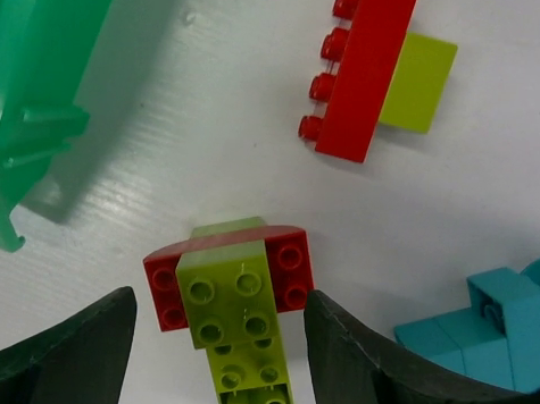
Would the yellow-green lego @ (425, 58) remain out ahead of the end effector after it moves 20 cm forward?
Nope
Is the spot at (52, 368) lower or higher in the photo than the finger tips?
Lower
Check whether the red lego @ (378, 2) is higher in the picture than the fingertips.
Yep
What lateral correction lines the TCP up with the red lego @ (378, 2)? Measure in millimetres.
Right: 53 mm
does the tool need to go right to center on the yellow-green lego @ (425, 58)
Yep
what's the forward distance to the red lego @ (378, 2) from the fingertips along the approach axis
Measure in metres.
0.078 m
